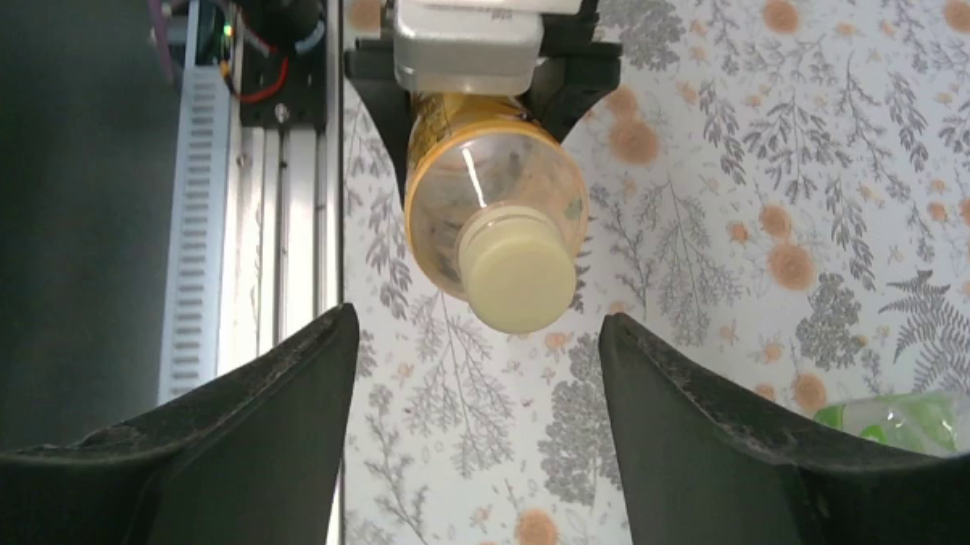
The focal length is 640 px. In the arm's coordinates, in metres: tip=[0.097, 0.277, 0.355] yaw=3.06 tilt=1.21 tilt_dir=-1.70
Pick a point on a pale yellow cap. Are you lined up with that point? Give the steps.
Pale yellow cap: pixel (518, 271)
Where the gripper would land, going straight down: (427, 422)
Gap right in the image ≈ 0.012 m
Gap up in the image ≈ 0.017 m
Image right, in the arm's axes = (cos(yaw), sin(yaw)) = (cos(3.06), sin(3.06)) = (-0.997, 0.082)
Image up, in the arm's axes = (-sin(yaw), cos(yaw)) = (-0.082, -0.997)
Move = gap right * image right + gap up * image up = 0.012 * (-0.997, 0.082) + 0.017 * (-0.082, -0.997) = (-0.013, -0.016) m
New position = tip + move = (0.097, 0.277) + (-0.013, -0.016) = (0.084, 0.261) m
Length of the move = sqrt((-0.013)^2 + (-0.016)^2) = 0.021 m
Lined up (within 0.02 m)? 0.021 >= 0.02, so no
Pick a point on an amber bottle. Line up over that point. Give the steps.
Amber bottle: pixel (482, 189)
Where the gripper would land, going straight down: (427, 422)
Gap right in the image ≈ 0.004 m
Gap up in the image ≈ 0.048 m
Image right, in the arm's axes = (cos(yaw), sin(yaw)) = (cos(3.06), sin(3.06)) = (-0.997, 0.082)
Image up, in the arm's axes = (-sin(yaw), cos(yaw)) = (-0.082, -0.997)
Move = gap right * image right + gap up * image up = 0.004 * (-0.997, 0.082) + 0.048 * (-0.082, -0.997) = (-0.008, -0.048) m
New position = tip + move = (0.097, 0.277) + (-0.008, -0.048) = (0.089, 0.229) m
Length of the move = sqrt((-0.008)^2 + (-0.048)^2) = 0.049 m
Lined up already (within 0.02 m)? 0.049 >= 0.02, so no
